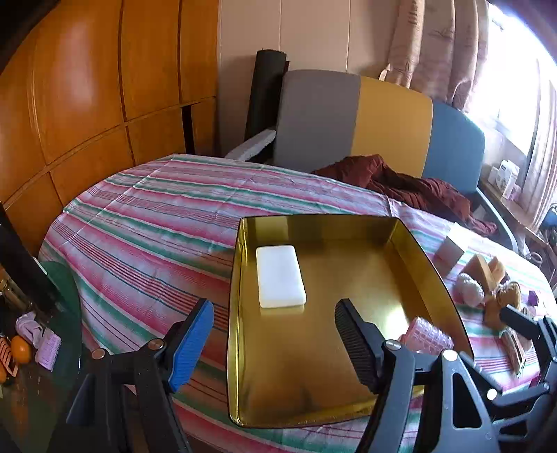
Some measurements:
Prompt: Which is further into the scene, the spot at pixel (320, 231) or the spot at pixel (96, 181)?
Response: spot at pixel (96, 181)

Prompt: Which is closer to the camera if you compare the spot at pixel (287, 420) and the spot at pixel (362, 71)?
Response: spot at pixel (287, 420)

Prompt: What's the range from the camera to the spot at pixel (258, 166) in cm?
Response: 58

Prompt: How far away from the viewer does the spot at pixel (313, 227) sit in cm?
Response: 34

